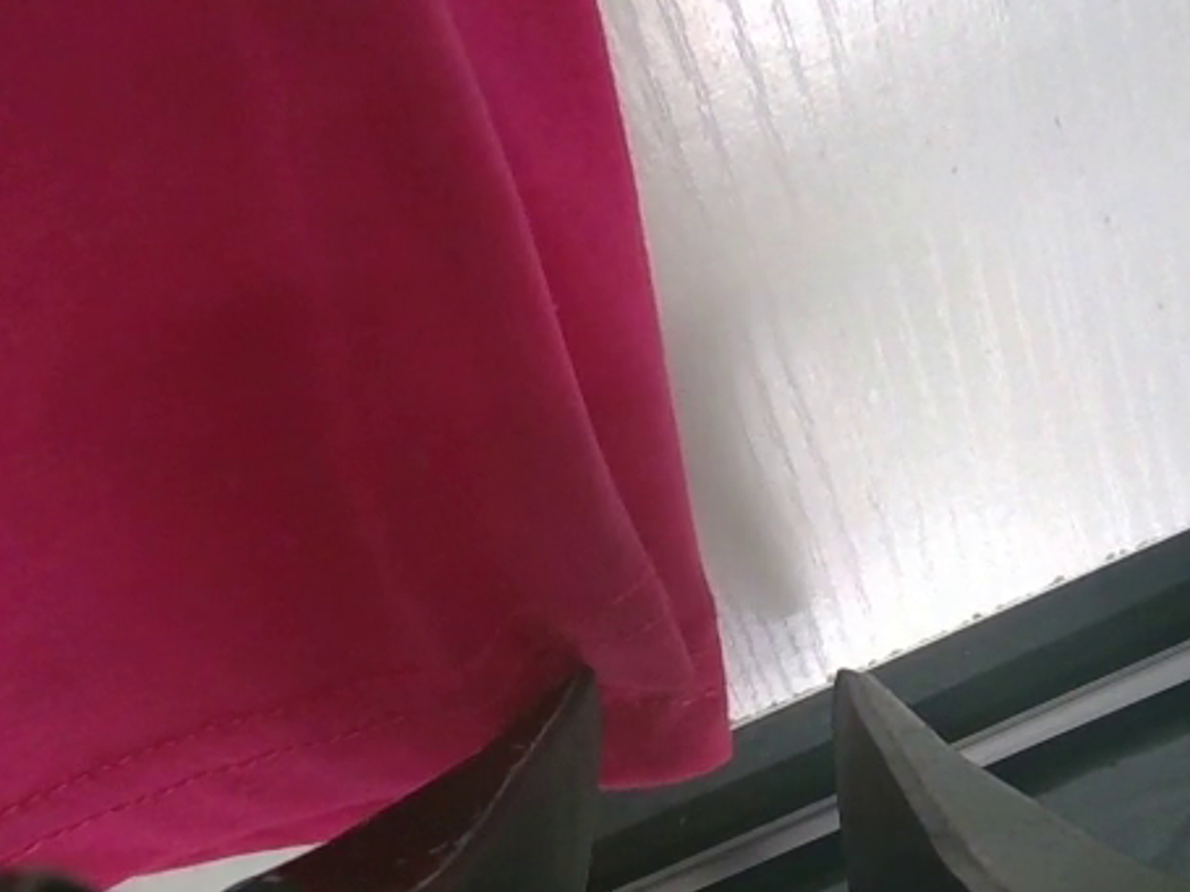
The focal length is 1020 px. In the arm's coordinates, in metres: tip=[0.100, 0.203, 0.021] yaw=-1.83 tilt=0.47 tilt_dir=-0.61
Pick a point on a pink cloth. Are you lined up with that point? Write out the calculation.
Pink cloth: at (283, 464)
Going straight down, the gripper lands at: (715, 696)
Offset right in the picture ≈ -0.053 m
Offset up in the picture ≈ 0.039 m
Picture right, in the arm's axes = (cos(yaw), sin(yaw)) = (cos(-1.83), sin(-1.83)) = (-0.256, -0.967)
Picture up, in the arm's axes = (-sin(yaw), cos(yaw)) = (0.967, -0.256)
Move = offset right × picture right + offset up × picture up = -0.053 × (-0.256, -0.967) + 0.039 × (0.967, -0.256) = (0.051, 0.041) m
New position = tip + move = (0.100, 0.203) + (0.051, 0.041) = (0.151, 0.244) m
Distance to move = √(0.051² + 0.041²) = 0.065 m
Lined up (within 0.02 m)? 0.065 ≥ 0.02, so no
